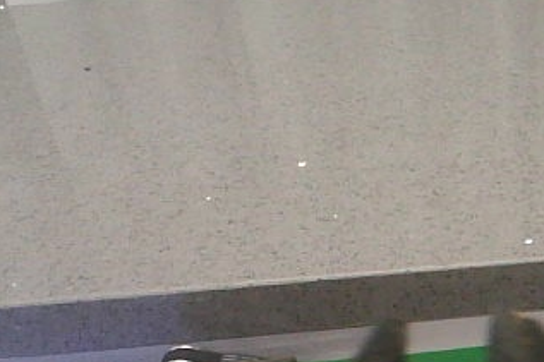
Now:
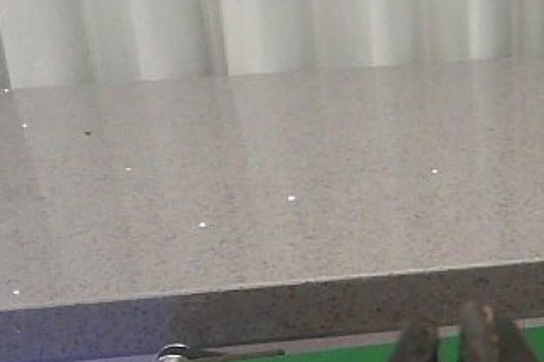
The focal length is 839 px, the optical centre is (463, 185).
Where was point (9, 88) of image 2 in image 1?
[5, 5]
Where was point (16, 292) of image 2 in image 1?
[14, 284]
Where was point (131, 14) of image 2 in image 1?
out of view
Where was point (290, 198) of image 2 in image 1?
[301, 164]
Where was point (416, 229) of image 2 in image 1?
[434, 210]
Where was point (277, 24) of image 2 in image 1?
out of view
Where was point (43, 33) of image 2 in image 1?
out of view
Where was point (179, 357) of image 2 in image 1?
out of view
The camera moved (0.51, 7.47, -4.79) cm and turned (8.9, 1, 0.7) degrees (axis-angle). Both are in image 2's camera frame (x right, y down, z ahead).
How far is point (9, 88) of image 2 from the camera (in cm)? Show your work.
In image 1: (5, 5)
Lens distortion: small
Without the rotation = (5, 5) rotated by (-8.9, -1, -0.7) degrees = (-6, 142)
Disparity in y = 142 - 88 = 54 px
Pixels from centre = 142 - 185 = -43 px
Depth = (focal length × move down - pixels from centre × move ahead) / disparity = (839 × 7.47 - (-43) × (-4.79)) / 54 = (6267.33 - 205.97) / 54 = 6061.36 / 54 = 112.2 cm
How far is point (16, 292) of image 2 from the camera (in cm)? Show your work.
In image 1: (14, 284)
Lens distortion: too large to triangulate
Estimated depth ≈ 55.2 cm
